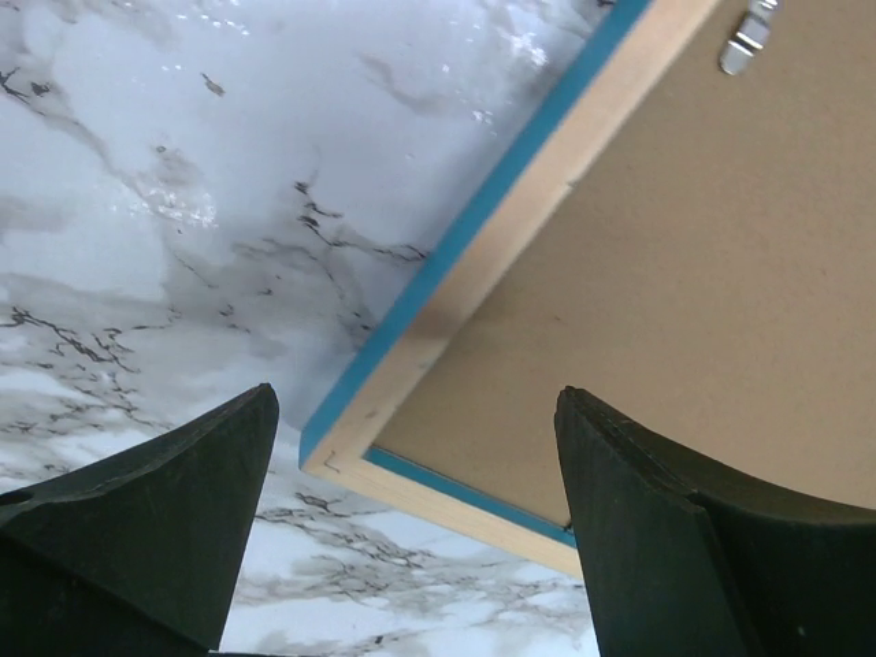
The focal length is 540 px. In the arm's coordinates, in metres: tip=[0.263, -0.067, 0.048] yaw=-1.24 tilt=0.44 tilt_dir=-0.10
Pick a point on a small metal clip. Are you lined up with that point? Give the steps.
Small metal clip: at (753, 33)
Where the gripper would land: (409, 368)
Gap right in the picture ≈ 0.101 m
Gap up in the picture ≈ 0.091 m
Picture right, in the arm's axes = (cos(yaw), sin(yaw)) = (cos(-1.24), sin(-1.24)) = (0.325, -0.946)
Picture up, in the arm's axes = (-sin(yaw), cos(yaw)) = (0.946, 0.325)
Move = gap right × picture right + gap up × picture up = 0.101 × (0.325, -0.946) + 0.091 × (0.946, 0.325) = (0.119, -0.066) m
Target = tip + move = (0.263, -0.067) + (0.119, -0.066) = (0.382, -0.133) m
Distance to move = √(0.119² + (-0.066)²) = 0.136 m
Lined up (within 0.02 m)? 0.136 ≥ 0.02, so no
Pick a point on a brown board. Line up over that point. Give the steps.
Brown board: at (694, 288)
Where the gripper would land: (409, 368)
Gap right in the picture ≈ 0.101 m
Gap up in the picture ≈ 0.014 m
Picture right, in the arm's axes = (cos(yaw), sin(yaw)) = (cos(-1.24), sin(-1.24)) = (0.325, -0.946)
Picture up, in the arm's axes = (-sin(yaw), cos(yaw)) = (0.946, 0.325)
Move = gap right × picture right + gap up × picture up = 0.101 × (0.325, -0.946) + 0.014 × (0.946, 0.325) = (0.046, -0.091) m
Target = tip + move = (0.263, -0.067) + (0.046, -0.091) = (0.309, -0.158) m
Distance to move = √(0.046² + (-0.091)²) = 0.102 m
Lined up before the move (within 0.02 m)? 0.102 ≥ 0.02, so no
